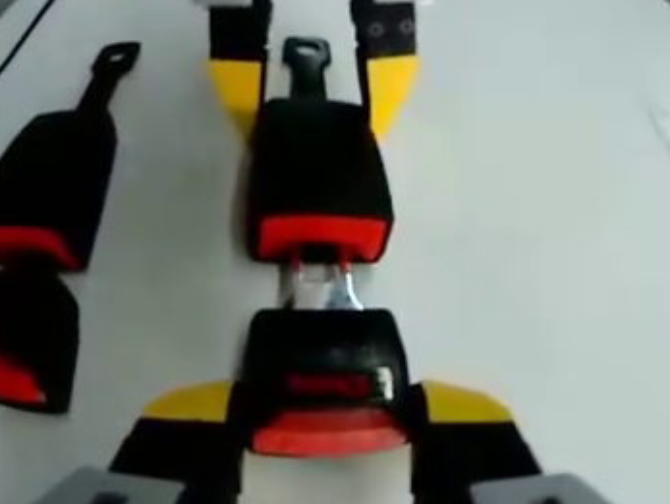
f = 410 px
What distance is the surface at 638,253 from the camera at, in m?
Estimated at 0.189 meters.
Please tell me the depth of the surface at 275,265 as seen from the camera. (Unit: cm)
15.5 centimeters or so.
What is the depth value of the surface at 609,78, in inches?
Roughly 11.2 inches from the viewpoint.
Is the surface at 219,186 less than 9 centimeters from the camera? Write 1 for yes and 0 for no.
0
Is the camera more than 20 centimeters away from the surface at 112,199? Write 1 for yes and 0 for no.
0
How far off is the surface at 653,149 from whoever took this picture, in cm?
Looks like 24.5 centimeters.
